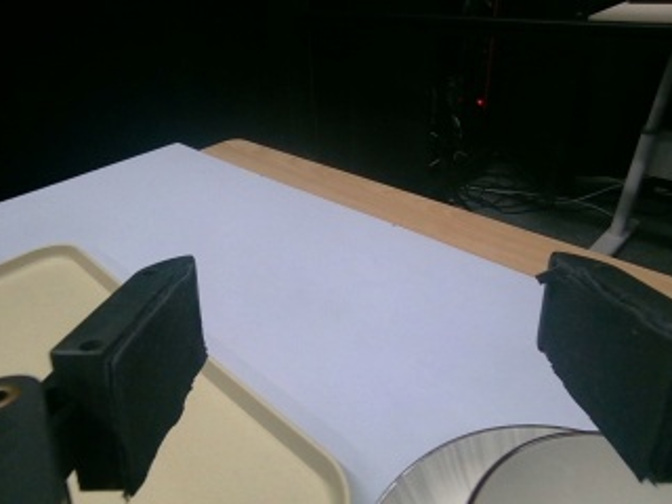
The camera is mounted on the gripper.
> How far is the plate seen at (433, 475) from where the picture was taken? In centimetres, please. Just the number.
20.4
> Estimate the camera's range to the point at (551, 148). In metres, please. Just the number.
1.731
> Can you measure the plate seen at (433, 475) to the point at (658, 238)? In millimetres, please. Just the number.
1740
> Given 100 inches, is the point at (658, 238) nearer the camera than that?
Yes
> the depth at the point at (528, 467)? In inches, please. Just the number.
6.4
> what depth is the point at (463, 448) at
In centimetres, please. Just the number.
21.1
